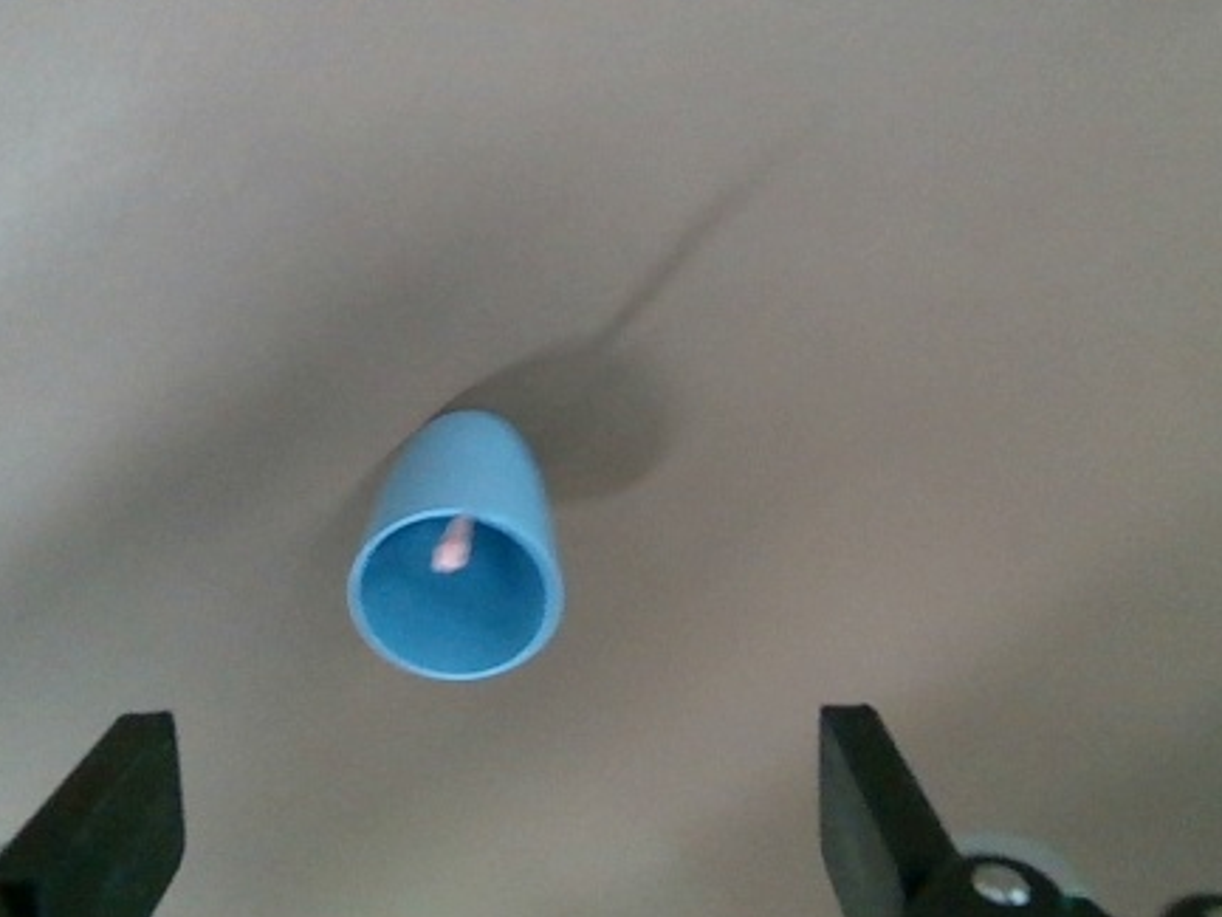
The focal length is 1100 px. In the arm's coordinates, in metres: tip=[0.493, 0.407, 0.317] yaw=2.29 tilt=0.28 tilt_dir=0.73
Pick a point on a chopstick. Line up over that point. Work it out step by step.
Chopstick: pixel (452, 545)
Going straight down, the gripper lands at: (535, 172)
Offset right in the image ≈ -0.039 m
Offset up in the image ≈ -0.154 m
Image right, in the arm's axes = (cos(yaw), sin(yaw)) = (cos(2.29), sin(2.29)) = (-0.659, 0.752)
Image up, in the arm's axes = (-sin(yaw), cos(yaw)) = (-0.752, -0.659)
Move = offset right × image right + offset up × image up = -0.039 × (-0.659, 0.752) + (-0.154) × (-0.752, -0.659) = (0.142, 0.072) m
Goal = tip + move = (0.493, 0.407) + (0.142, 0.072) = (0.635, 0.479) m
Length of the move = √(0.142² + 0.072²) = 0.159 m
Already lined up (within 0.02 m)? 0.159 ≥ 0.02, so no
